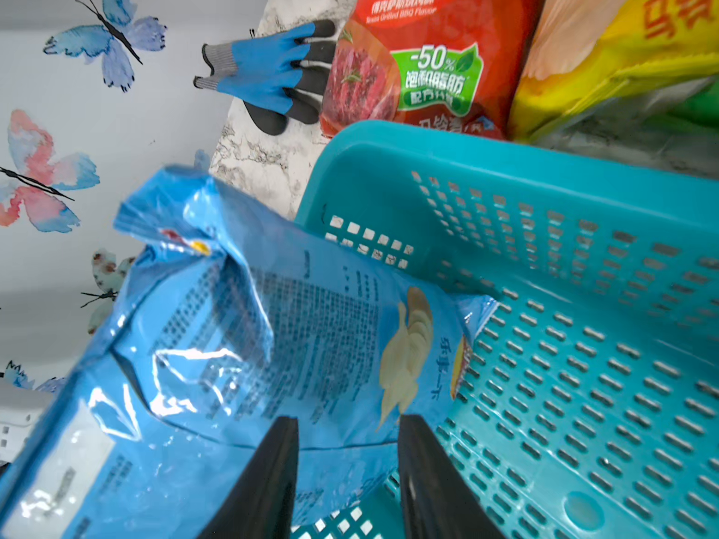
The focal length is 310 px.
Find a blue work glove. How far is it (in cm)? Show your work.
Position in the image: (259, 72)
Edges: (260, 37), (281, 132)
Size in the image = √((281 − 260)² + (132 − 37)²) = 97 px
Physical size ≈ 11.8 cm
Distance = focal length × physical size ÷ size in the image = 310 × 11.8 ÷ 97 = 37.7 cm
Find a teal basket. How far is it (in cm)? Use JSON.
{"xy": [610, 430], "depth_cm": 16.0}
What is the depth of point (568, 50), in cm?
13.4
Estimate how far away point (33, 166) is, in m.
0.41
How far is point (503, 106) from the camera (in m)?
0.18
